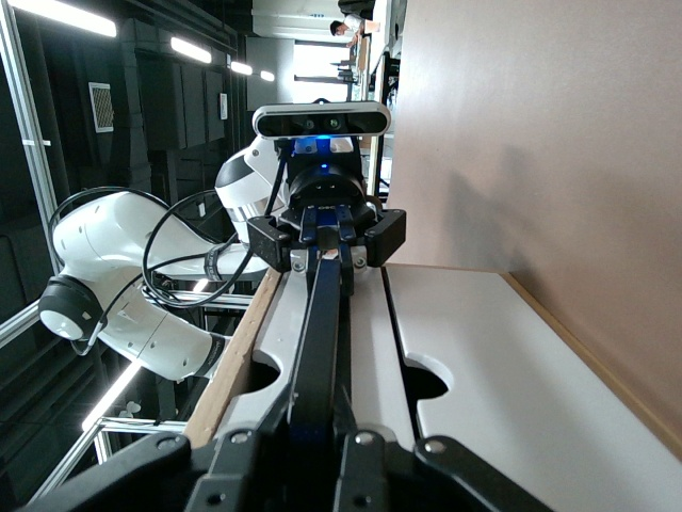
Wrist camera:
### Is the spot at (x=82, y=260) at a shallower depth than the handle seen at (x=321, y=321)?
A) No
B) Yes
A

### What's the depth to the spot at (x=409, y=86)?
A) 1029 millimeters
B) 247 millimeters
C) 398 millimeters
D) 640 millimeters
A

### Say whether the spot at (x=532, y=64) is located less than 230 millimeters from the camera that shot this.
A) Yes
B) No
B

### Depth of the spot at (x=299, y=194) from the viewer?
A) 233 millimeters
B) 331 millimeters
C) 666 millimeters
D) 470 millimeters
B

